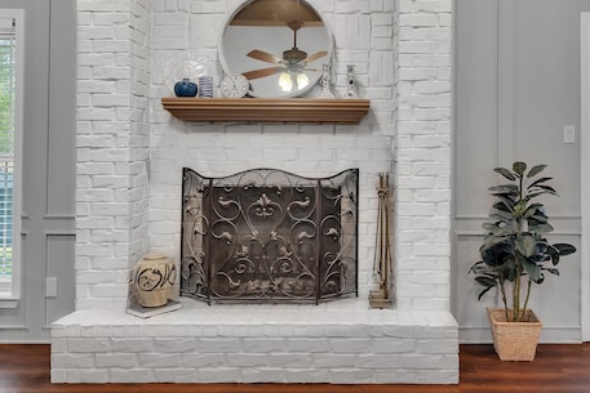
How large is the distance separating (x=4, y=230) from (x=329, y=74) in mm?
2238

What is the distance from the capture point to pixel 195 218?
3.07 m

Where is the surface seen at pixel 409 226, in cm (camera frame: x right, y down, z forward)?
(60, 15, 270)

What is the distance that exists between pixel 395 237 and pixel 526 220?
0.81m

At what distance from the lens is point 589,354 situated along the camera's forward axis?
2891mm

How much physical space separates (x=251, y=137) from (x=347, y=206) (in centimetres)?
70

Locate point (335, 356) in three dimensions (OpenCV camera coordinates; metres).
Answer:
(0.20, 0.78, 2.58)

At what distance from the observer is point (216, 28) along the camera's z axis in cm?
307

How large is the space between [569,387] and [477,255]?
0.88m

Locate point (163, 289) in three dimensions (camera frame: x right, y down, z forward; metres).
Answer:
(-0.68, 0.48, 2.79)

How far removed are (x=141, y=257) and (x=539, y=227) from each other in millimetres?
2212

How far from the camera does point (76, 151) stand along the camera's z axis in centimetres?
291

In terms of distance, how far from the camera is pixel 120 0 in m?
2.72

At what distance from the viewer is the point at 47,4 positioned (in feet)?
10.5

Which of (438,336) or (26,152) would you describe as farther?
(26,152)

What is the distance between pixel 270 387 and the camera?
2562 mm

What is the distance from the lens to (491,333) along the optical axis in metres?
3.10

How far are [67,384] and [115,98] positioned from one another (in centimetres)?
143

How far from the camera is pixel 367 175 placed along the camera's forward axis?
303 cm

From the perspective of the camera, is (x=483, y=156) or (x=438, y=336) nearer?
(x=438, y=336)

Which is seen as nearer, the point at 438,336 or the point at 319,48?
the point at 438,336
